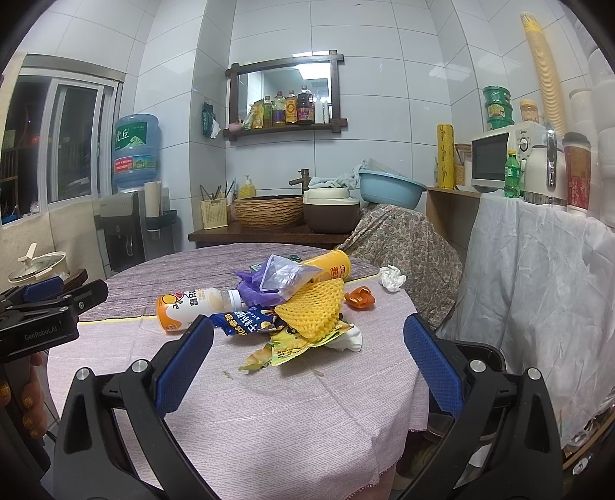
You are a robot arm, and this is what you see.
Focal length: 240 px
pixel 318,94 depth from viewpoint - 48.2 in
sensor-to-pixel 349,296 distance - 16.4 in
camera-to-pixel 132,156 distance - 33.6 in
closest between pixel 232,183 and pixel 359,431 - pixel 359,431
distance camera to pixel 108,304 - 14.9 in
